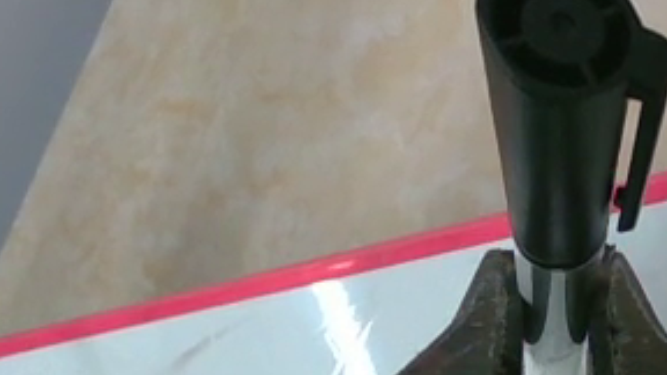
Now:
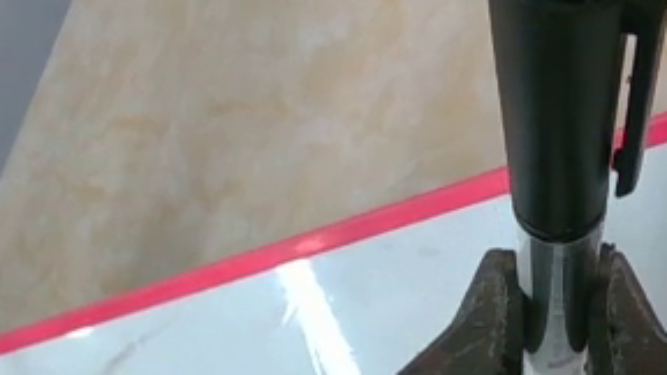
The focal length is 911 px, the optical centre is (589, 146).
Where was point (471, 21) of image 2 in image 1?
hidden
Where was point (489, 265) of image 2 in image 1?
on the gripper
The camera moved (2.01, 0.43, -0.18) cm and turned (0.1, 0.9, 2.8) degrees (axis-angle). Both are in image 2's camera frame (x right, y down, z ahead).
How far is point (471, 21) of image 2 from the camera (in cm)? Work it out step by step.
In image 1: hidden, so can't triangulate
Depth by eye: about 47.7 cm
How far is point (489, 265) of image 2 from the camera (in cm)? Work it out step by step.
In image 1: it moves with the camera, so can't triangulate
Depth by eye: about 13.7 cm
